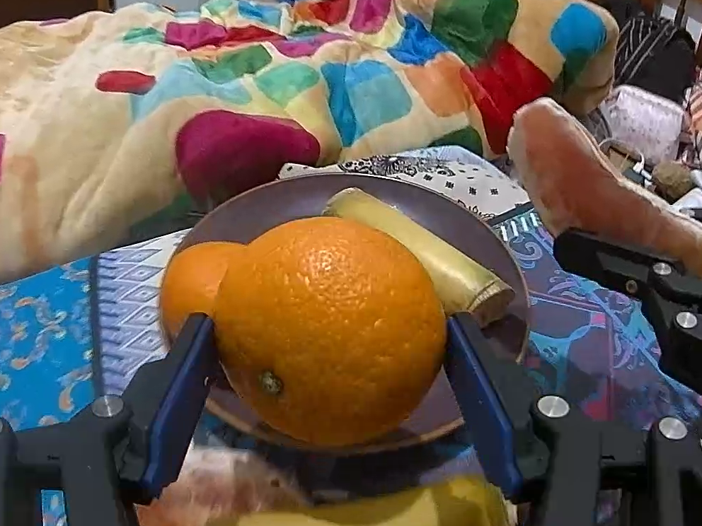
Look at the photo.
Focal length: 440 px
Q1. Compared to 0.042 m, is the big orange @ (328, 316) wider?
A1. yes

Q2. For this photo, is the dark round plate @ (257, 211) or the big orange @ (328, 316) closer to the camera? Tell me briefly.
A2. Looks like the big orange.

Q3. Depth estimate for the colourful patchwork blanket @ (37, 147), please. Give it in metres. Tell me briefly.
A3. Close to 0.401 m.

